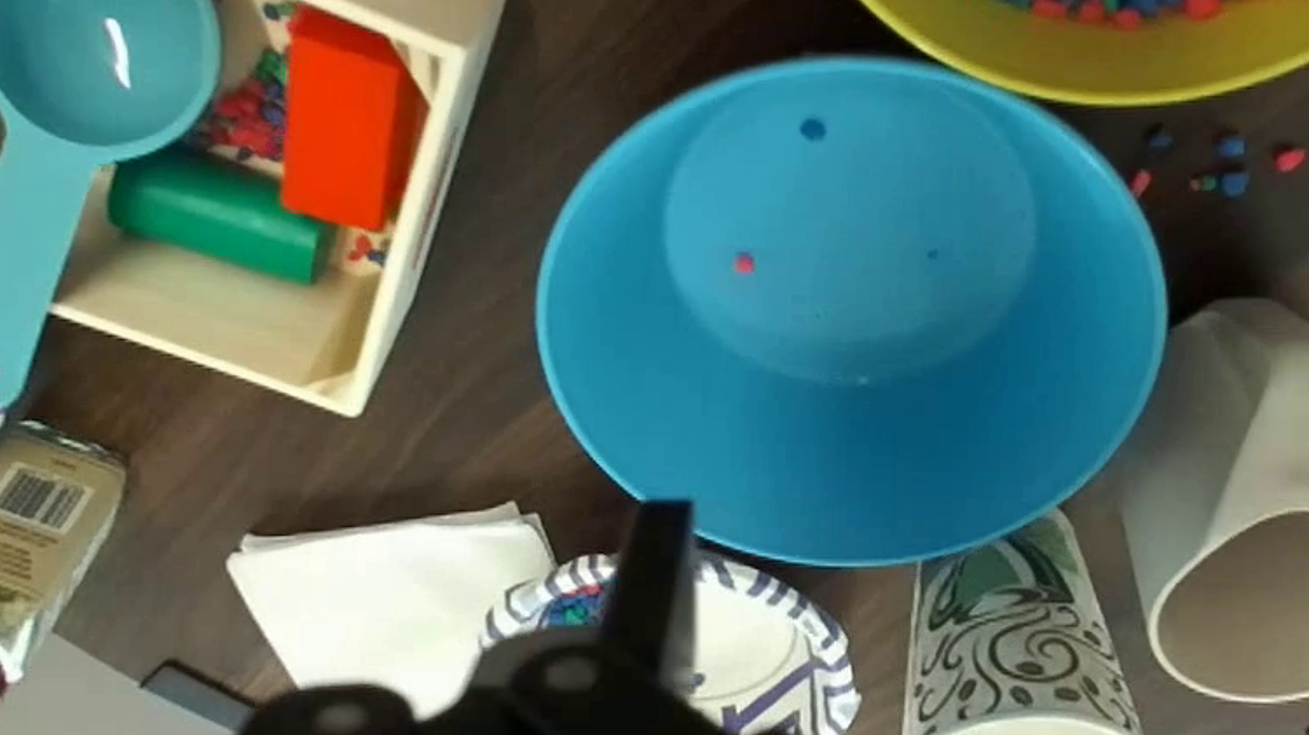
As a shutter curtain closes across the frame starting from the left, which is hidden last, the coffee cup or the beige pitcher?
the beige pitcher
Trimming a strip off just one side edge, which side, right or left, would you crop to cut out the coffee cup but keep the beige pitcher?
left
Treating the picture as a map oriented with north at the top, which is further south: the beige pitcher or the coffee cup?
the coffee cup
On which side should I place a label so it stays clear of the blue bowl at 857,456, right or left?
left
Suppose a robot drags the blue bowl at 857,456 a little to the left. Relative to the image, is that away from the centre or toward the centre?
toward the centre
